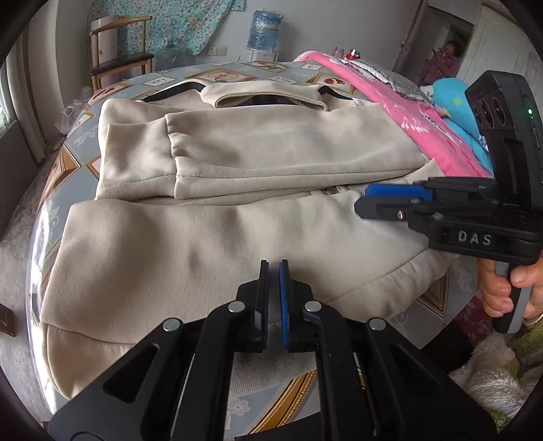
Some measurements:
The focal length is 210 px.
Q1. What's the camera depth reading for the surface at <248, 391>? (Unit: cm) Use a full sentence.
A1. The distance from the camera to the surface at <248, 391> is 8.0 cm.

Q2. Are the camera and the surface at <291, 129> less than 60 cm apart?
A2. yep

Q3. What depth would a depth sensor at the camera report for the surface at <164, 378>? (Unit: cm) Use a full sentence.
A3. The distance from the camera to the surface at <164, 378> comes out to 4.2 cm.

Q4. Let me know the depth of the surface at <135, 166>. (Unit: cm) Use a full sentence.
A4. Relative to the camera, the surface at <135, 166> sits at a depth of 14.0 cm.

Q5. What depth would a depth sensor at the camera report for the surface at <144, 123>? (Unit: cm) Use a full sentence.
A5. In this image, the depth of the surface at <144, 123> is roughly 17.9 cm.

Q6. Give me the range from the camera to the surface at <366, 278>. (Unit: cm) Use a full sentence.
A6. The distance between the lens and the surface at <366, 278> is 13.1 cm.

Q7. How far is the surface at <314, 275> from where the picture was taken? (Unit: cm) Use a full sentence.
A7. The range from the camera to the surface at <314, 275> is 13.1 cm.

